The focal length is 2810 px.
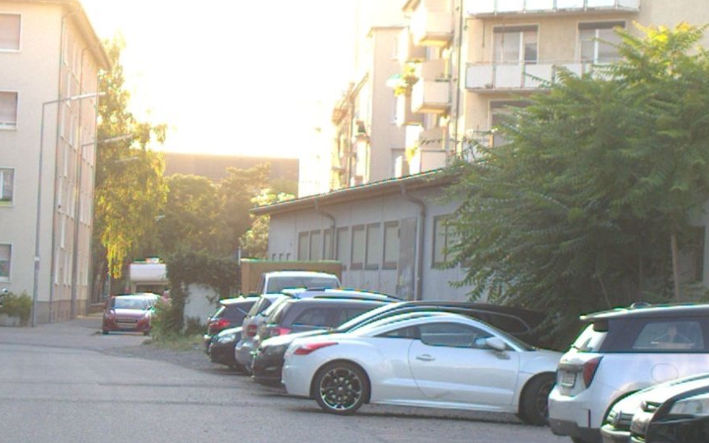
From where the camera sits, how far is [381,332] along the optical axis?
3567cm

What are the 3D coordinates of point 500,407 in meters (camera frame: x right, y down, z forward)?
(1.83, 2.31, 35.30)

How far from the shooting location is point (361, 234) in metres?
69.1

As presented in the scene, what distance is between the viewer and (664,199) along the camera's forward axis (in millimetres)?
36746

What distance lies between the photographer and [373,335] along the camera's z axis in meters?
35.5

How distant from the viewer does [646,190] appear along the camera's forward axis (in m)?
36.5

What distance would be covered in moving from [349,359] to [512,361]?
2.04 meters

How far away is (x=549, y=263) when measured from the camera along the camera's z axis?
4047 centimetres

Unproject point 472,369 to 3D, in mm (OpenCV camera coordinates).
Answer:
(1472, 1843, 35341)

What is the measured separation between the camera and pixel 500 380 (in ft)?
116

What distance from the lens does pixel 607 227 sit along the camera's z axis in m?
38.1

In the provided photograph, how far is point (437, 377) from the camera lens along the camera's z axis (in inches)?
1391

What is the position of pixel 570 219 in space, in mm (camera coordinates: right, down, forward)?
(2987, -29, 39183)

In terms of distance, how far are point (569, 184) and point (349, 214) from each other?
1292 inches
